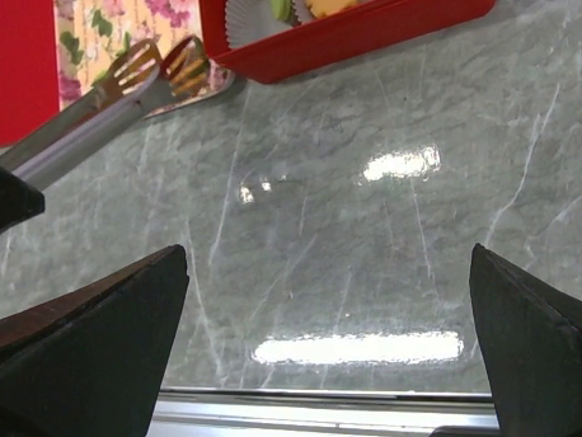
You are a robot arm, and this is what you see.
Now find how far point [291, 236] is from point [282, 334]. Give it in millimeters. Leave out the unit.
77
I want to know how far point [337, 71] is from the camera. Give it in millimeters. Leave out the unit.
378
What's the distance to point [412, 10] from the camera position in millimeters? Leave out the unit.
307
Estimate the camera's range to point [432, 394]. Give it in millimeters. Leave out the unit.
337
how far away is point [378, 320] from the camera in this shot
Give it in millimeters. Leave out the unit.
358
